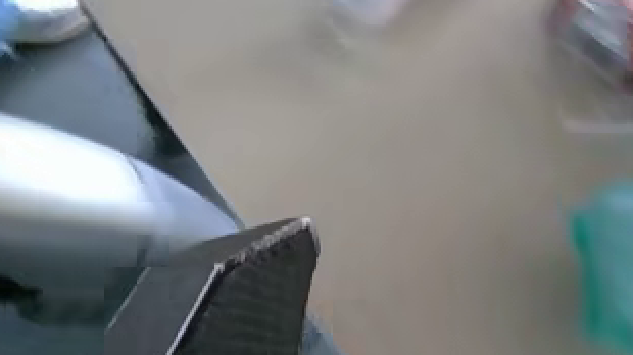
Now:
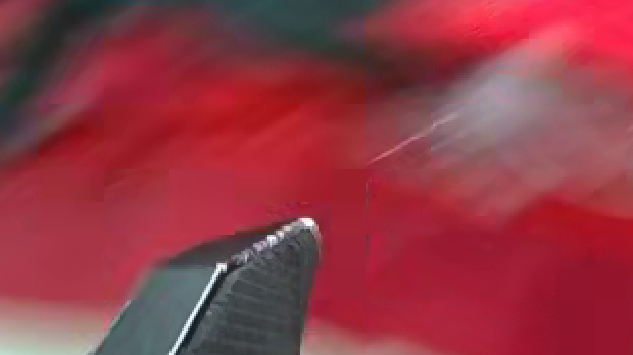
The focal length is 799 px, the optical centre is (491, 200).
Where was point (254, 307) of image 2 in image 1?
on the gripper
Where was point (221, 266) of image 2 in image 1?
on the gripper
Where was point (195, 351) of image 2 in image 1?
on the gripper
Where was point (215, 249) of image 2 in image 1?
on the gripper
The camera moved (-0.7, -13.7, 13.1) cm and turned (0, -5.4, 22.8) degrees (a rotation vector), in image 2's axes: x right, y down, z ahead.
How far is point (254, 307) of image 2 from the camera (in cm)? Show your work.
Same point in image 1: it moves with the camera, so can't triangulate
Estimated depth ≈ 8.0 cm
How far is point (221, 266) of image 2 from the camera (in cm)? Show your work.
Same point in image 1: it moves with the camera, so can't triangulate
Estimated depth ≈ 7.6 cm
